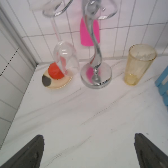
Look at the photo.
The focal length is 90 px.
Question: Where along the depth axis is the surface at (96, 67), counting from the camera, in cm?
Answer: 38.2 cm

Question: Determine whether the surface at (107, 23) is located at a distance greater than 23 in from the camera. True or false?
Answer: False

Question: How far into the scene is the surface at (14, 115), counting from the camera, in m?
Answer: 0.416 m

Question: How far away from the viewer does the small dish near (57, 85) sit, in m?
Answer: 0.423 m

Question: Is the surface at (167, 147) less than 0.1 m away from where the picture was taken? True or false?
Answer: False

